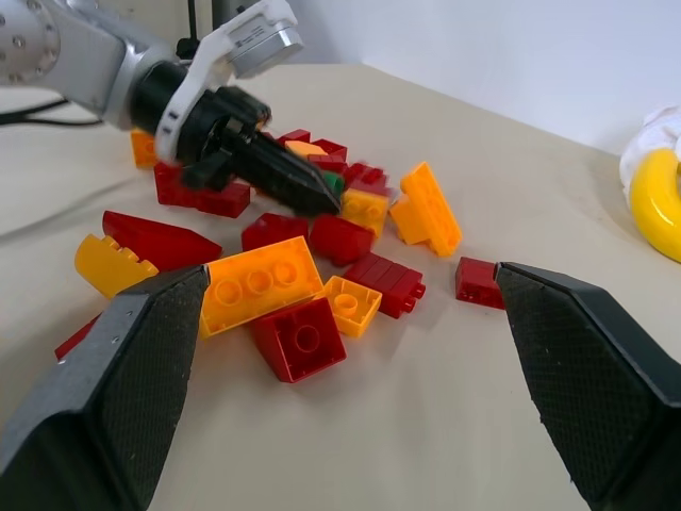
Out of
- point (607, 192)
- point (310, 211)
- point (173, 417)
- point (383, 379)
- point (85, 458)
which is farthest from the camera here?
point (607, 192)

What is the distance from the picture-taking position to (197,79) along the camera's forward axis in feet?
0.736

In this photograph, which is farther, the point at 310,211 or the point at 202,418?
the point at 310,211

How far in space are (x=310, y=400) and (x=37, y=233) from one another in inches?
8.17

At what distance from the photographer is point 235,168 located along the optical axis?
254 millimetres

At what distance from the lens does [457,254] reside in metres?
0.302

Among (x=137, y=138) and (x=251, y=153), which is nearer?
(x=251, y=153)

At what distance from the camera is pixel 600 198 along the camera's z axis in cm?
41.8

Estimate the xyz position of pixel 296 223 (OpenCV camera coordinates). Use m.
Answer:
(-0.023, -0.019, 0.253)

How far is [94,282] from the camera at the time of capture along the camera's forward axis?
19.0cm

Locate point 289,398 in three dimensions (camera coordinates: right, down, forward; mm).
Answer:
(-20, 65, 188)

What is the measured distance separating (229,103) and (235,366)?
144 millimetres

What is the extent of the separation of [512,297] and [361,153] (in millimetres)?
364

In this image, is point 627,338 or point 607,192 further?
point 607,192

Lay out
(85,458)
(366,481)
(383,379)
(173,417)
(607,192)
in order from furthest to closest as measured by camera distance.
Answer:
(607,192) → (383,379) → (366,481) → (173,417) → (85,458)

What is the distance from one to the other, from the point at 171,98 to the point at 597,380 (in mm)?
233

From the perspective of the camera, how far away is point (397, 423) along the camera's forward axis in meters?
0.183

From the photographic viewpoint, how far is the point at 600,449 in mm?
66

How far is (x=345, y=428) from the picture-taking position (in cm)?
17.9

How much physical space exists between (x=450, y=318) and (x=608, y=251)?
180 mm

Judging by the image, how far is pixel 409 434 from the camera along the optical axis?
179 millimetres

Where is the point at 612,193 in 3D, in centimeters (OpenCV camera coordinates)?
(29.2, -6.4, 43.2)

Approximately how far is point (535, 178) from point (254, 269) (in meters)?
0.371
